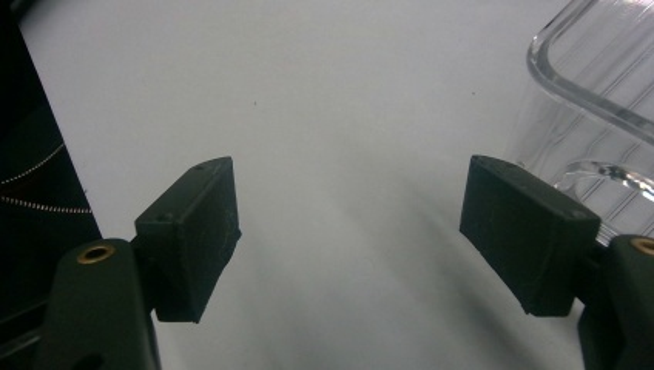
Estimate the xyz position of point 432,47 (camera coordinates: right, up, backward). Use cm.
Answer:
(5.2, 6.8, -16.5)

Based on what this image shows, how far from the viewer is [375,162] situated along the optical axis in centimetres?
15.1

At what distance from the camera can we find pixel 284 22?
206 mm

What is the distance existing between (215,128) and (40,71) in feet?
0.68

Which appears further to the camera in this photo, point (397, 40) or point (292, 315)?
point (397, 40)

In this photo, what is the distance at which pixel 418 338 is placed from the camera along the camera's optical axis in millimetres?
119

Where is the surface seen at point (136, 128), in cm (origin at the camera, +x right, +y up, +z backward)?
(-12.1, 3.6, -21.2)

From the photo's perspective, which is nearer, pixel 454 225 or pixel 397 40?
pixel 454 225

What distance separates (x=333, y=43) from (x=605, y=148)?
134 millimetres

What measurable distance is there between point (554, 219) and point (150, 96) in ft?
0.76

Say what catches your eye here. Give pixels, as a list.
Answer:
- clear tray (593, 85)

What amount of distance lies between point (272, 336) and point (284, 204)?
0.187ft

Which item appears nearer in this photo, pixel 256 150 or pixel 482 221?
pixel 482 221

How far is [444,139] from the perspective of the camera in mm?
144

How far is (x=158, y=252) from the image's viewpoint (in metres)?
0.07

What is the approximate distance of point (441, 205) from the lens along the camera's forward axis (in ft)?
0.44

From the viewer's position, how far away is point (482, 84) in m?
0.15

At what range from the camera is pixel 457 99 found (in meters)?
0.15
